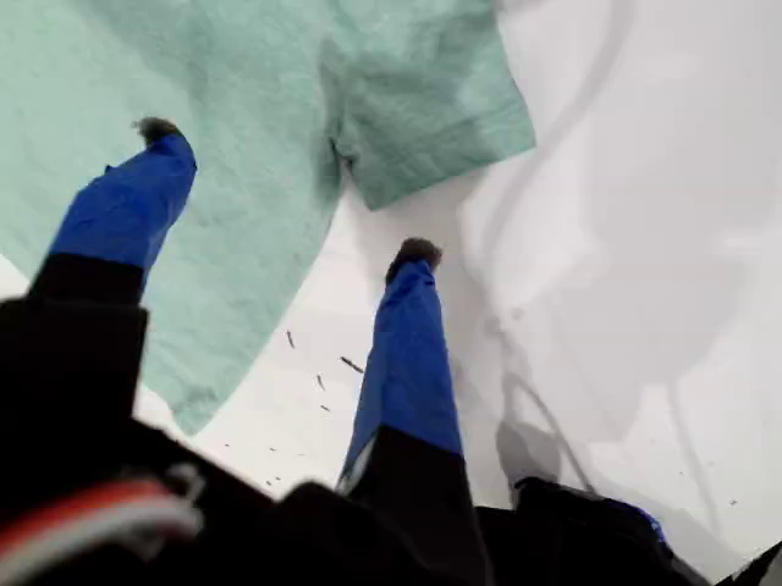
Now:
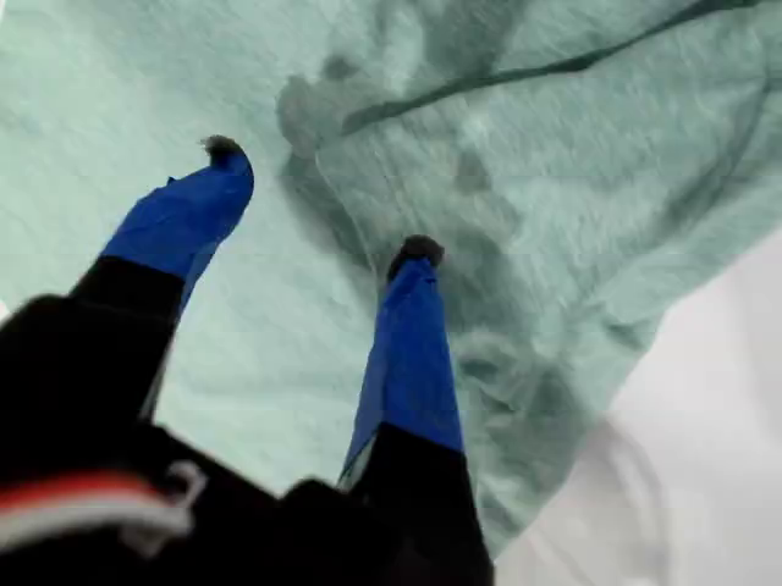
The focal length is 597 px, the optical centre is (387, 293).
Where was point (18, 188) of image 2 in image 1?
out of view
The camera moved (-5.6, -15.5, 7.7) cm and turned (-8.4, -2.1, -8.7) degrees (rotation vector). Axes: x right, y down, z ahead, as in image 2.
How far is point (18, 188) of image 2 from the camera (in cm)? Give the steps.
In image 1: out of view, so can't triangulate
Estimated depth ~ 28.3 cm
